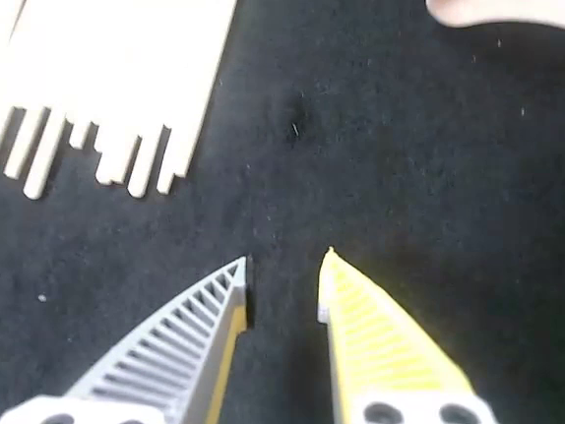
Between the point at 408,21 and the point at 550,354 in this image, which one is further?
the point at 408,21

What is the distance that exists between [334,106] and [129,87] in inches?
3.43

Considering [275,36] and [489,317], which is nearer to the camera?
[489,317]

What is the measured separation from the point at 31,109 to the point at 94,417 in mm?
161

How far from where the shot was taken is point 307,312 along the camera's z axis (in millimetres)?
154

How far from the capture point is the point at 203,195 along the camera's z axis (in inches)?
6.72

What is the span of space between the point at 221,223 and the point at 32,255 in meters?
0.07

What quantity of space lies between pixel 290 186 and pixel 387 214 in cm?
3.7

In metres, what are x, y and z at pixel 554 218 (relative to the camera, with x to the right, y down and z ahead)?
(0.092, 0.002, 0.155)

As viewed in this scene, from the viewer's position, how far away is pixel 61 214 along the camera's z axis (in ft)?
0.57

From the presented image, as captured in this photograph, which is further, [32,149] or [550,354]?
[32,149]

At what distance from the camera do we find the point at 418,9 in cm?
18.5

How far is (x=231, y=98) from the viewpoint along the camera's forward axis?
0.597 ft

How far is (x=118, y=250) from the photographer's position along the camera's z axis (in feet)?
0.55

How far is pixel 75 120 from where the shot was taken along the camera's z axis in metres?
0.19

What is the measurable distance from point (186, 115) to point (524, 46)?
0.14 metres

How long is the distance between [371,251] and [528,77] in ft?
0.30

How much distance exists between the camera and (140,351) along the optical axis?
0.302 ft

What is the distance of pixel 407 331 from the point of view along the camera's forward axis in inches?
3.96

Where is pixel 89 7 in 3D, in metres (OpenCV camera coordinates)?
(-0.090, -0.095, 0.204)

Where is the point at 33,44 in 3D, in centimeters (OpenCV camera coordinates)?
(-11.4, -7.7, 20.1)
